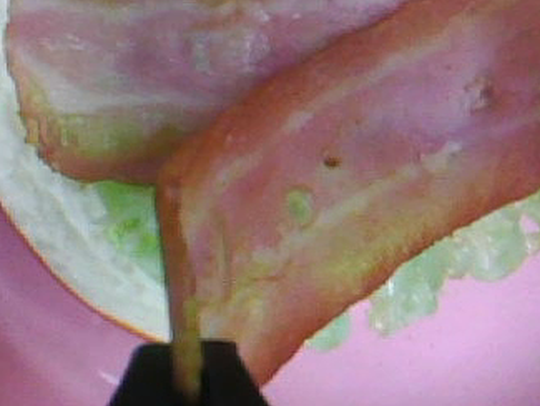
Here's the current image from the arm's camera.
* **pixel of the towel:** towel not visible
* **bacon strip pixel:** column 399, row 138
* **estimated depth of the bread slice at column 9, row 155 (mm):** 154
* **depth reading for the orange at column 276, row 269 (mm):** not found
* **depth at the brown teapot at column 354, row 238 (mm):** not in the image
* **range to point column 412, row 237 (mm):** 148
